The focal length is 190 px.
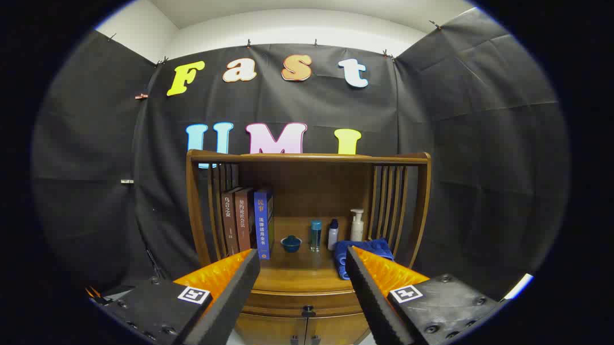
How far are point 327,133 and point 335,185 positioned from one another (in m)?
0.44

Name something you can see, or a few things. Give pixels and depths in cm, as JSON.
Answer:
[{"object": "folded blue cloth", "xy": [376, 248], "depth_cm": 49.9}, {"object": "small dark knob", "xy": [308, 310], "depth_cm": 38.0}, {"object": "white pump bottle", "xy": [357, 225], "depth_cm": 62.5}, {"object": "small dark-capped bottle", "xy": [333, 234], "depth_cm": 62.6}, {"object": "countertop", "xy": [299, 271], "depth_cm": 48.1}, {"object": "small blue bowl", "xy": [291, 243], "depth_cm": 60.3}]

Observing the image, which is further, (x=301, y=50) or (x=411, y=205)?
(x=301, y=50)

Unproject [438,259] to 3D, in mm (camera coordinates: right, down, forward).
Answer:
(729, 545, 724)

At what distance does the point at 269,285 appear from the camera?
0.40 m

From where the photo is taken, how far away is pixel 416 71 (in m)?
0.92

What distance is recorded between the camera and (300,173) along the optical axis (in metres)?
0.70

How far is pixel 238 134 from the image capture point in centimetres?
99.6

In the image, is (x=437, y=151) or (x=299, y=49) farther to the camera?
(x=299, y=49)

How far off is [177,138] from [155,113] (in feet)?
1.15

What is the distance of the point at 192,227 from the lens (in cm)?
34.1

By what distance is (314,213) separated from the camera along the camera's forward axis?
2.307 ft

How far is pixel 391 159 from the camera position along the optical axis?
369mm

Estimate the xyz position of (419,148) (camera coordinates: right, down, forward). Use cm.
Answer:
(68.8, -16.6, 98.2)

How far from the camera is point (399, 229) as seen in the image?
0.47 meters

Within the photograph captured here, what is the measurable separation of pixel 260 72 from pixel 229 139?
54.3cm

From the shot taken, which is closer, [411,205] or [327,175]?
[327,175]

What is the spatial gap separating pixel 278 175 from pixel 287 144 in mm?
365
